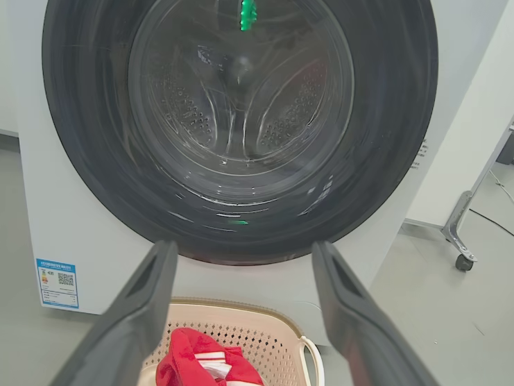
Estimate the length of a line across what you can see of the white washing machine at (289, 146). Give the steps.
Actual size ≈ 59.6 cm
Edge pixels: (21, 146), (438, 146)
Apparent size = 438 − 21 = 417 px
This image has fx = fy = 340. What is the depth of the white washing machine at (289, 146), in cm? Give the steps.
Depth = focal length × actual size / apparent size = 340 × 59.6 / 417 = 48.6 cm
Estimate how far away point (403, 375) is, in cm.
6.2
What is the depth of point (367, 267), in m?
0.591
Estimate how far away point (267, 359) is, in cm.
60.6
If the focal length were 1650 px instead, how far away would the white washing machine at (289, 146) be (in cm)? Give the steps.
Depth = focal length × actual size / apparent size = 1650 × 59.6 / 417 = 235.8 cm
